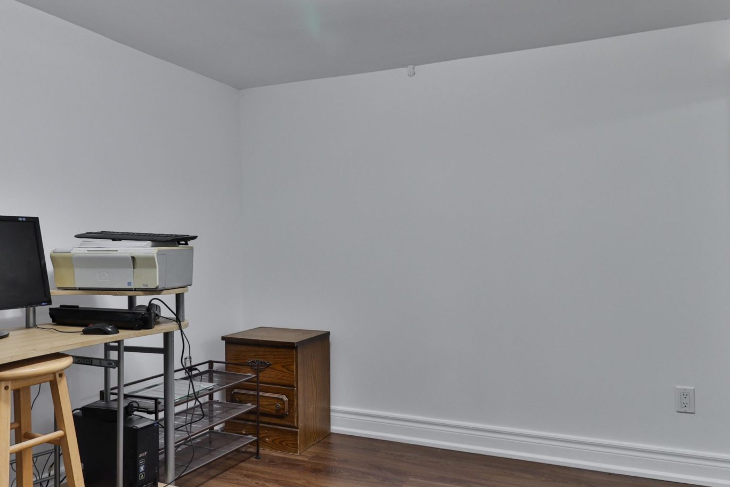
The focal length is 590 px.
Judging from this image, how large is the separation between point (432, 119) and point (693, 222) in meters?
1.45

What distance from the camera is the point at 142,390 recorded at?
2.79 metres

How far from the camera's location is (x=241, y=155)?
3.93m

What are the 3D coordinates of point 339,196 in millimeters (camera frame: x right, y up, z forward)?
(-157, 285, 3629)

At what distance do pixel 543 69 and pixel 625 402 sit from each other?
176 cm

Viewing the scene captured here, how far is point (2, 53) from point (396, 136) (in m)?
1.95

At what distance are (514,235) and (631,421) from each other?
43.5 inches

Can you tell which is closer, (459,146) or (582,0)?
(582,0)

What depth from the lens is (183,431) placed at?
280cm

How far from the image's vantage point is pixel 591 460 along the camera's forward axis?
2.99 meters

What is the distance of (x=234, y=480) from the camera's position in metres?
2.86

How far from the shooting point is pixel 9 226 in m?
2.23

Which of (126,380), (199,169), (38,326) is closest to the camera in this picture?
(38,326)

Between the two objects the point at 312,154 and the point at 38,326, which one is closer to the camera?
the point at 38,326

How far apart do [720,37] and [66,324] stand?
3.14 meters

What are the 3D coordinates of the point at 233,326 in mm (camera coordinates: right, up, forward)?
(-846, -534, 3805)

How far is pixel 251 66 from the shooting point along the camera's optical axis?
135 inches

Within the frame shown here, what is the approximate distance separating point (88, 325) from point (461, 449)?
6.75ft

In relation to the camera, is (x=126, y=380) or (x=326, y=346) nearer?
(x=126, y=380)

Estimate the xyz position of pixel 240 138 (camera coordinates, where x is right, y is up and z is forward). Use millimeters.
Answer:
(-817, 686, 3935)

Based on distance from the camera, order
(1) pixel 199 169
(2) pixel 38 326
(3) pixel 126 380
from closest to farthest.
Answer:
(2) pixel 38 326 → (3) pixel 126 380 → (1) pixel 199 169

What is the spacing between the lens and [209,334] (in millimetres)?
3576

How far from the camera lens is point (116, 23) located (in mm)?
2785
